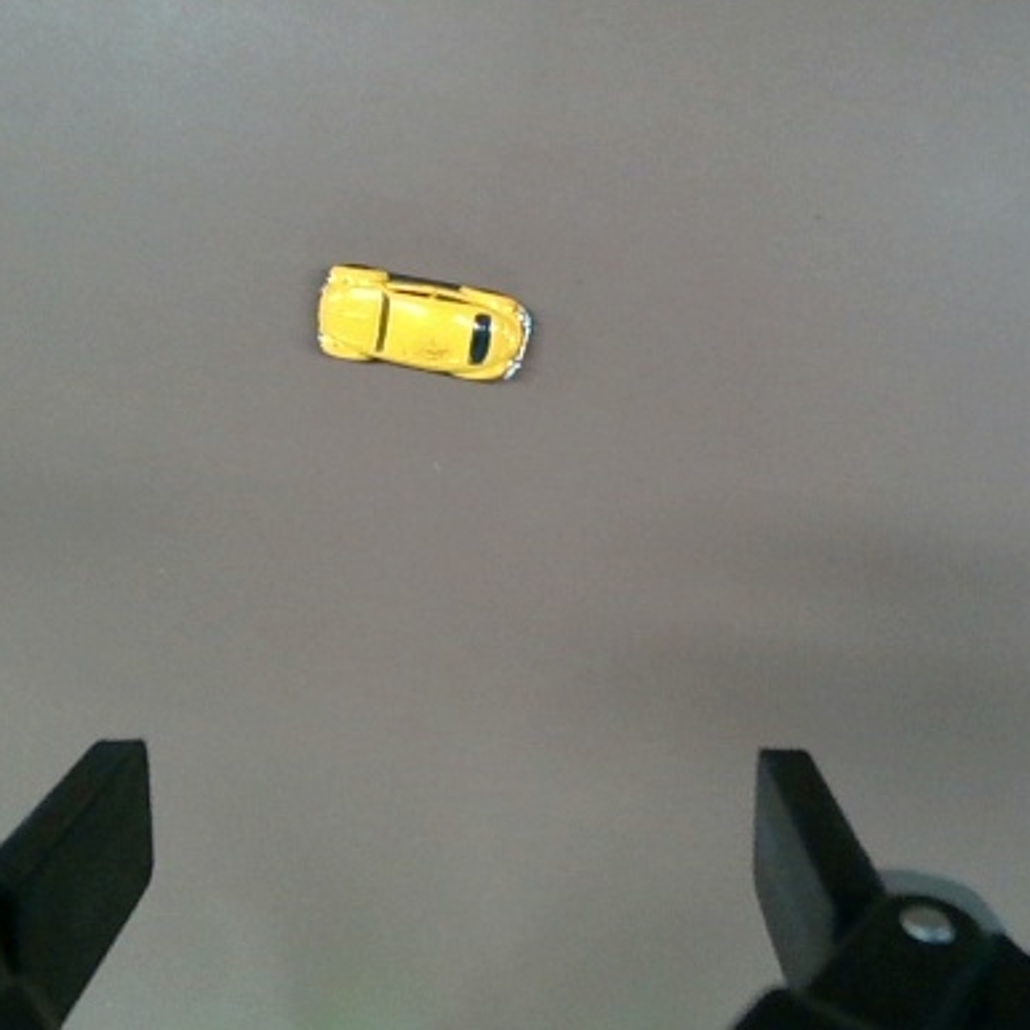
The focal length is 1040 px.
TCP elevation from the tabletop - 39.7 cm
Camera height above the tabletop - 54.8 cm
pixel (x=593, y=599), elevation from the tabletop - 0.0 cm
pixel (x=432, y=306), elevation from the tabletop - 3.4 cm
